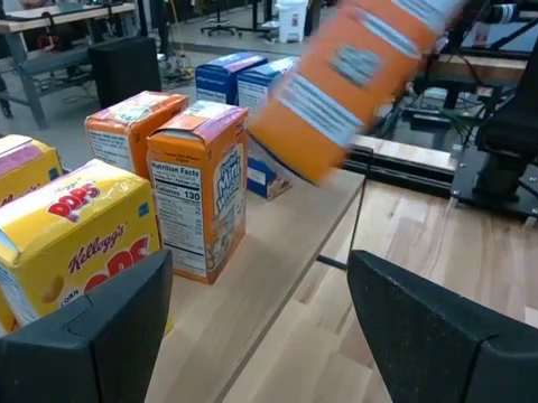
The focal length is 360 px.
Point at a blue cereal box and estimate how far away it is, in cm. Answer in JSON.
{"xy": [215, 73], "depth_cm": 34.6}
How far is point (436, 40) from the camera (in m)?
0.15
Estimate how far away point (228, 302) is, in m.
0.27
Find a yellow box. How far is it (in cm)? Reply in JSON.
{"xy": [71, 234], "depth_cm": 15.5}
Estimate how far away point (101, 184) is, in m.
0.17
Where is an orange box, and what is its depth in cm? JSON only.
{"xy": [370, 44], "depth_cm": 15.1}
